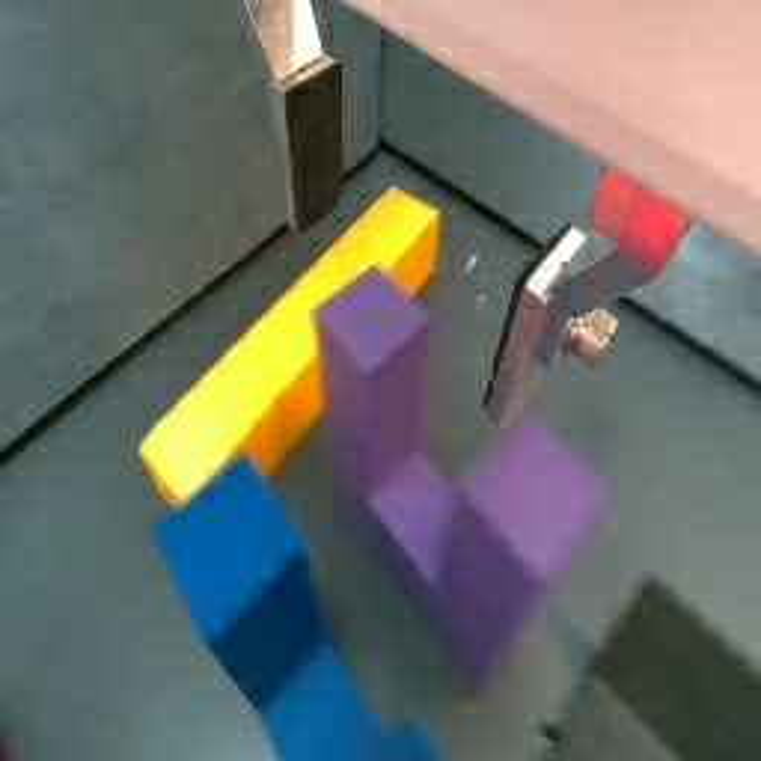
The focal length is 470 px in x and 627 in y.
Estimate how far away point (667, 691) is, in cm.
18.1
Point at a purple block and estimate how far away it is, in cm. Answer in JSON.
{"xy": [373, 337], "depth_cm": 16.0}
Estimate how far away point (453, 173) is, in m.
0.36
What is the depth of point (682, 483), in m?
0.25
